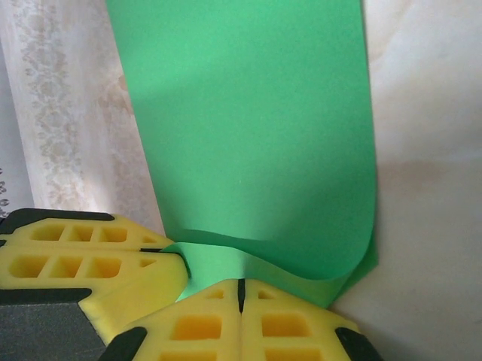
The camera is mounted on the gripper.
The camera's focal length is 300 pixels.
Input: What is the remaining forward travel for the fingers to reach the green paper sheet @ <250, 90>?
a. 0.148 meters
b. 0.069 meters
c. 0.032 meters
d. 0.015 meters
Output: d.
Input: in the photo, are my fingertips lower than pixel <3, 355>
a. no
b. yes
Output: a.
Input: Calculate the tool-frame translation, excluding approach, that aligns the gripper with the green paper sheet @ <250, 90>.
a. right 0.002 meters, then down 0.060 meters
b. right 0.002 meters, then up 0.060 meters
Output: b.
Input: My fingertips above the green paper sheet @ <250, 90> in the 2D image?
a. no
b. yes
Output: a.
